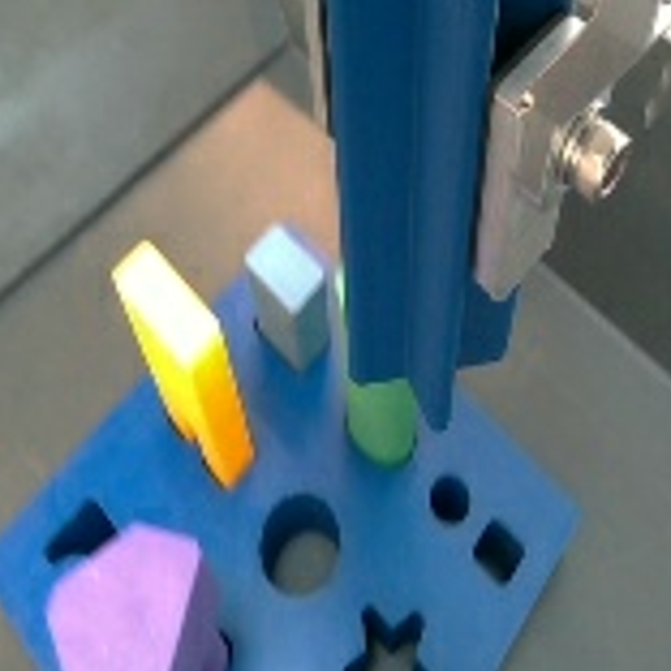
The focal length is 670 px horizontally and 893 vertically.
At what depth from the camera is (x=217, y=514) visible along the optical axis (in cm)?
37.1

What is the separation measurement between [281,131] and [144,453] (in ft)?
0.796

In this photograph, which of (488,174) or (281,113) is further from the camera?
(281,113)

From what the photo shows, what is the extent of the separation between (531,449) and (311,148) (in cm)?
24.7

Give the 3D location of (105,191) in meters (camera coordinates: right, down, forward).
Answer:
(-0.173, -0.082, 0.522)

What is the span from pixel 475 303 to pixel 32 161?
16.85 inches

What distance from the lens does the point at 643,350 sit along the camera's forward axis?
447 mm

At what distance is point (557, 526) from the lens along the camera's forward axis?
35.6 cm

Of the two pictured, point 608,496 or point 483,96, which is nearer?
point 483,96

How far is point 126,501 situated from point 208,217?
19.2 cm

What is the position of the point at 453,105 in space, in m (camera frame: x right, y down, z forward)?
(0.020, -0.029, 0.112)

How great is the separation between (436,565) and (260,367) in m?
0.134

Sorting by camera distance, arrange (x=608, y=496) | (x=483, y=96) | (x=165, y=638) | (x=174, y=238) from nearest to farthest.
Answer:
(x=483, y=96) → (x=165, y=638) → (x=608, y=496) → (x=174, y=238)

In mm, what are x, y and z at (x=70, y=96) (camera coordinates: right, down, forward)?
(-194, -133, 507)

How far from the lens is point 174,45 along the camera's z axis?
54.0 centimetres

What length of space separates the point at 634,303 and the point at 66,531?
36.3cm

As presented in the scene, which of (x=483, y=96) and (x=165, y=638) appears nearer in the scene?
(x=483, y=96)

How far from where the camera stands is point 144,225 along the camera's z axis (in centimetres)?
51.3

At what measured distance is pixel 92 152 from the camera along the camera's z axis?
1.693 ft

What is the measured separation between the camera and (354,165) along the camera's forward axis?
0.435 ft

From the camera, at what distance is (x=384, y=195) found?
0.138 m

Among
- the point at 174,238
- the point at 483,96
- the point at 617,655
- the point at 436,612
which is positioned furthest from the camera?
the point at 174,238

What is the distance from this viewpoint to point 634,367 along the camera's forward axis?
1.458 ft
